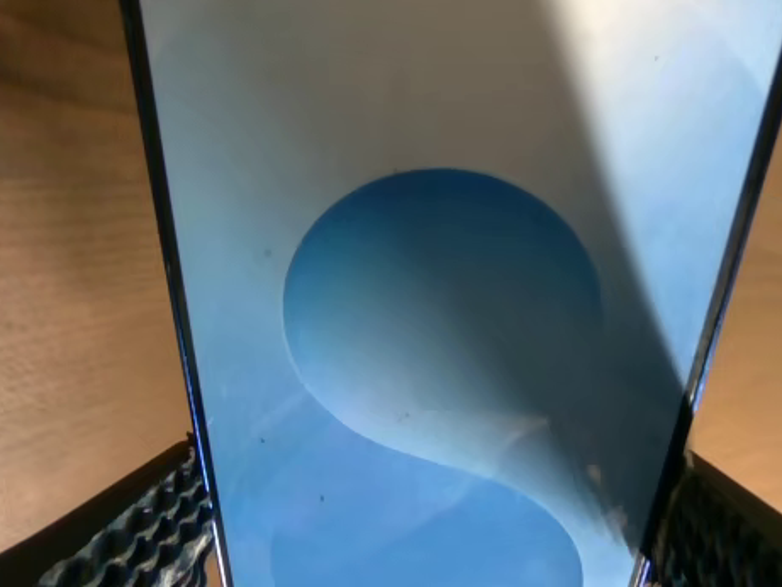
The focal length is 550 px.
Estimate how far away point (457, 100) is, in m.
0.07
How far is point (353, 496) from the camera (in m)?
0.09
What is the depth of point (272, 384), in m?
0.08
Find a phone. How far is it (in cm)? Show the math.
Pixel: (458, 151)
Edges: (168, 281), (731, 281)
Apparent size = 731 - 168 = 563 px
Actual size ≈ 7.8 cm
Distance = focal length * actual size / apparent size = 550 * 7.8 / 563 = 7.6 cm
